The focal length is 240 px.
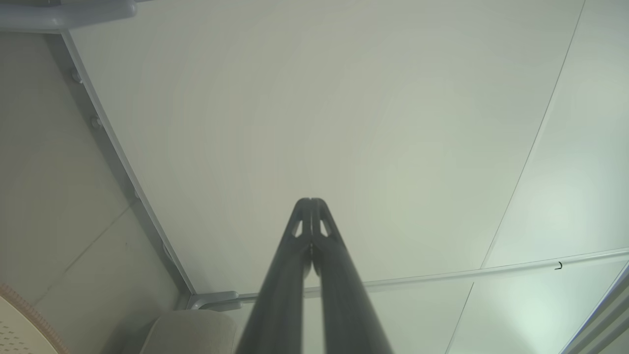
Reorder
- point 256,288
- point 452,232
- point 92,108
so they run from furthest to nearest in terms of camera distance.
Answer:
point 256,288 → point 452,232 → point 92,108

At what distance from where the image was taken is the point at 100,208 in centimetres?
63.4

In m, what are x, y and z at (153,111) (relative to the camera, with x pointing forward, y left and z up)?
(0.585, 0.404, 0.188)

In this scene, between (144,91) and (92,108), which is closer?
(144,91)

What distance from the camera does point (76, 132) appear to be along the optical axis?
57.7 centimetres

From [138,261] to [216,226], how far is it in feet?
0.902

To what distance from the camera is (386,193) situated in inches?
29.79

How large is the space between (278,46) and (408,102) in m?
0.343

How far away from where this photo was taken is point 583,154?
0.694 meters

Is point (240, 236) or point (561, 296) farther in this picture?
point (561, 296)

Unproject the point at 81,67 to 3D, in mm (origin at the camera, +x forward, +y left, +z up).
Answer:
(522, 543, 277)

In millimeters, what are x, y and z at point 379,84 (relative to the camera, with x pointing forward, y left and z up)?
(586, -157, 253)

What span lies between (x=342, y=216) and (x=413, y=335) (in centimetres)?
83.7

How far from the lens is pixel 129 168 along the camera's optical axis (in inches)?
25.93

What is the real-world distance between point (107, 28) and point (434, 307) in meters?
1.427

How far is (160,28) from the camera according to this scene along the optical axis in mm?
498

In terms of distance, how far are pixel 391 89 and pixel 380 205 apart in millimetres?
355

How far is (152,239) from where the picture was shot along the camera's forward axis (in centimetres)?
84.3

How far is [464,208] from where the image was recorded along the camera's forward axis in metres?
0.787

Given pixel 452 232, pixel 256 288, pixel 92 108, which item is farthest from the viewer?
pixel 256 288

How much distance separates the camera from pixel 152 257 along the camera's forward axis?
833mm

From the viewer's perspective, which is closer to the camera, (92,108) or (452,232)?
(92,108)

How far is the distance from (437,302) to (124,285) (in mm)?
1167
